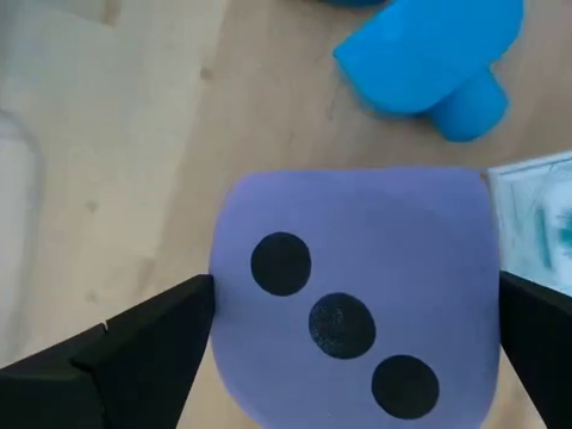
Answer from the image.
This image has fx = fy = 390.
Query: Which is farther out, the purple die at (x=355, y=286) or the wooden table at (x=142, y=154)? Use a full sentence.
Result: Between the purple die at (x=355, y=286) and the wooden table at (x=142, y=154), the one lying at greater depth is the wooden table.
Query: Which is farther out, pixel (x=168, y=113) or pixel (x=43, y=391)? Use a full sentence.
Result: Between pixel (x=168, y=113) and pixel (x=43, y=391), the one lying at greater depth is pixel (x=168, y=113).
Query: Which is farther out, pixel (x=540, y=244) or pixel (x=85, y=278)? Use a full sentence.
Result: Between pixel (x=540, y=244) and pixel (x=85, y=278), the one lying at greater depth is pixel (x=85, y=278).
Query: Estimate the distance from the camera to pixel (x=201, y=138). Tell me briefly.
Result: In camera coordinates, pixel (x=201, y=138) has a depth of 18.1 cm.
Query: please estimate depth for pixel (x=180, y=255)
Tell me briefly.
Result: Pixel (x=180, y=255) has a depth from the camera of 19.1 cm.
